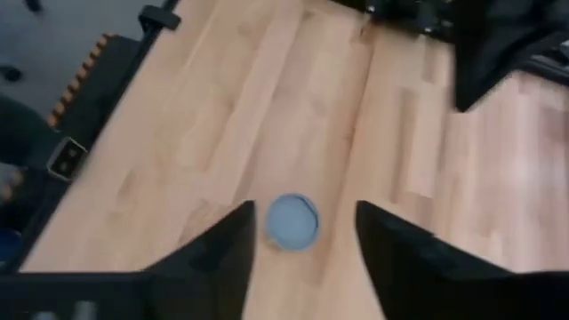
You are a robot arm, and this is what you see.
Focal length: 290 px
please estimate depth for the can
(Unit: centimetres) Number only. 33.0
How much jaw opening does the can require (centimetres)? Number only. 6.2
